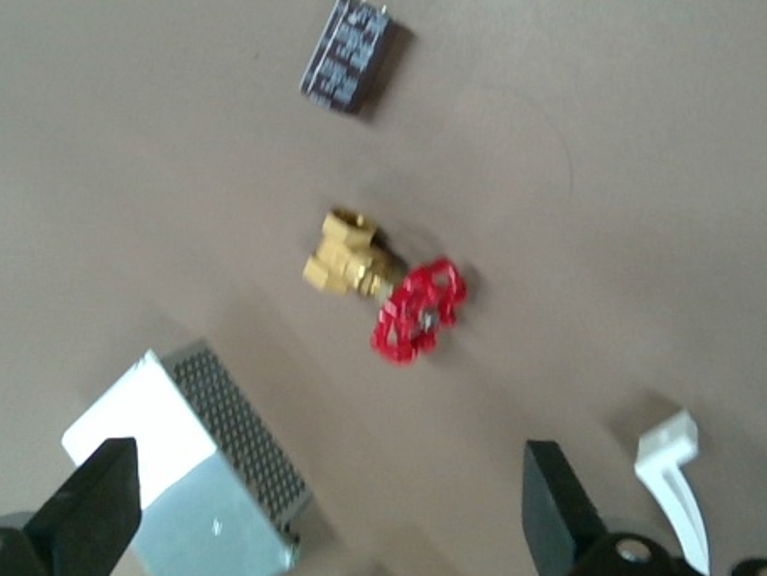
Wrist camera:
Imagine wiping the image blank with a sideways stroke beginning at the left border. Does the grey metal box seen at (207, 482) vanish ahead of the centre point?

Yes

If the photo were flipped upside down, which of the black chip seen at (347, 53) or the red-handled brass valve would end up nearer the top edge?

The red-handled brass valve

